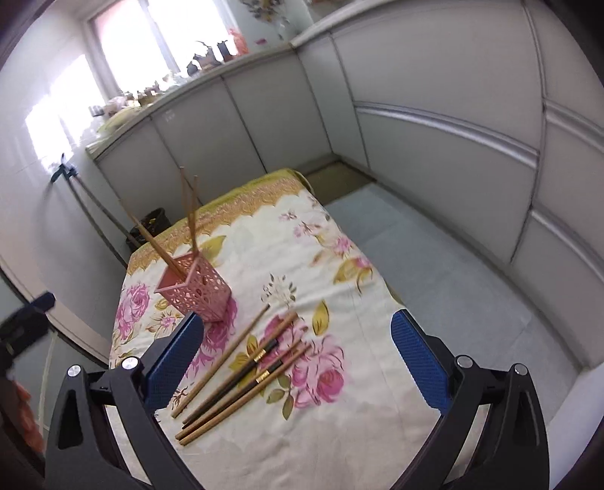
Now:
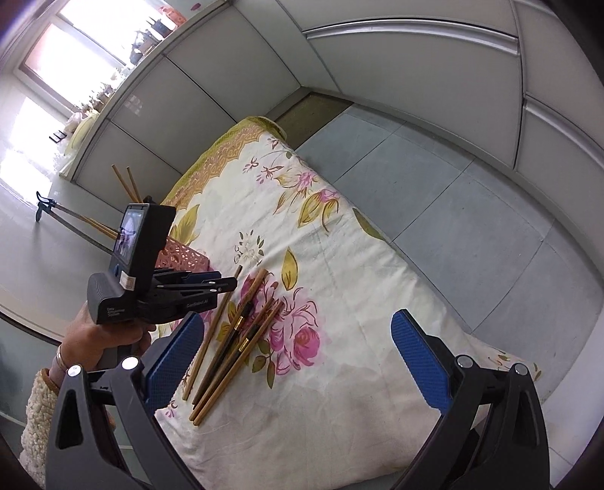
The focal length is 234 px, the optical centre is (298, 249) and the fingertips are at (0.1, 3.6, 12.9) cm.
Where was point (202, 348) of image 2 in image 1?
[209, 372]
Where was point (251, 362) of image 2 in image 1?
[267, 393]
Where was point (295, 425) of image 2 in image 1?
[307, 455]
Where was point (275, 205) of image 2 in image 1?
[311, 259]
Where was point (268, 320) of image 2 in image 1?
[293, 358]
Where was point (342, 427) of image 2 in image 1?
[355, 457]
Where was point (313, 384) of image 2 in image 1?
[331, 418]
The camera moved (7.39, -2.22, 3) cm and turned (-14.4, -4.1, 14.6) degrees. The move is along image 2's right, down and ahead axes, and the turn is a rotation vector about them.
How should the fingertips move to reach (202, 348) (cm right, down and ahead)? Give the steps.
Match in image 1: (209, 372)
Lens distortion: too large to triangulate
Depth ≈ 30.0 cm
Right of the camera ≈ -14.0 cm
Down from the camera ≈ 14.5 cm
From the fingertips = (right, down, depth) − fingertips = (-14.0, 14.5, 30.0) − (0.1, 3.6, 12.9) = (-14.1, 10.9, 17.1) cm
Is that point where the fingertips would close? no
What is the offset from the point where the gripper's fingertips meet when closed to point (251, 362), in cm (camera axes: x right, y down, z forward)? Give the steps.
Match in image 1: (267, 393)
Lens distortion: too large to triangulate
Depth ≈ 24.9 cm
Right of the camera ≈ -5.4 cm
Down from the camera ≈ 13.3 cm
From the fingertips = (right, down, depth) − fingertips = (-5.4, 13.3, 24.9) − (0.1, 3.6, 12.9) = (-5.5, 9.7, 12.0) cm
Is that point where the fingertips would close? no
